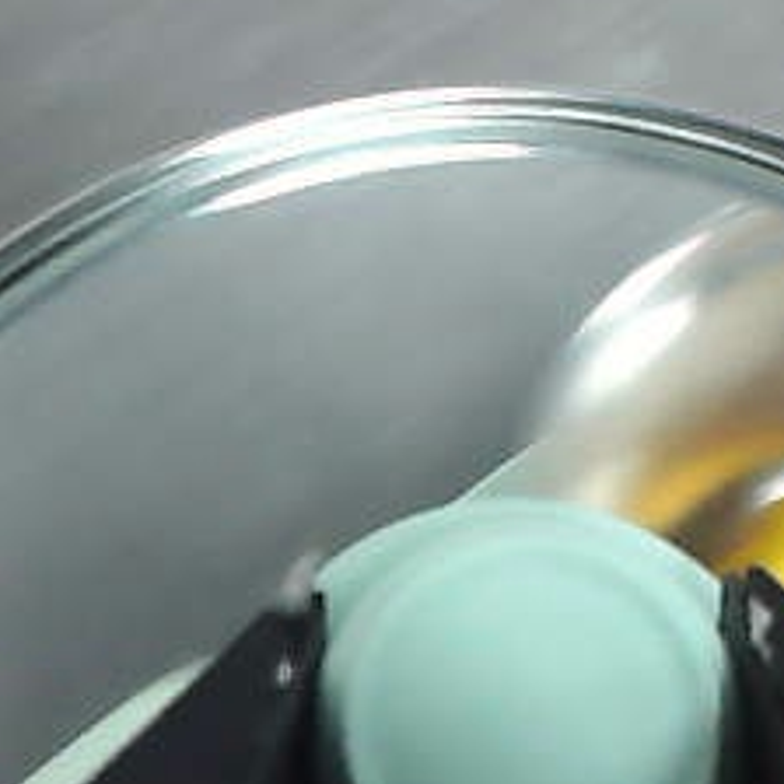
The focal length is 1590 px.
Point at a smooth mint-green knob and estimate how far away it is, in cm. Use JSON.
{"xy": [526, 659], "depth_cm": 10.6}
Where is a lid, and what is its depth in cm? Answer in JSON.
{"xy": [316, 327], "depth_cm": 44.4}
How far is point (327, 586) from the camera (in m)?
0.118
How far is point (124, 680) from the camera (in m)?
0.387
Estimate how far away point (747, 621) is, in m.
0.110
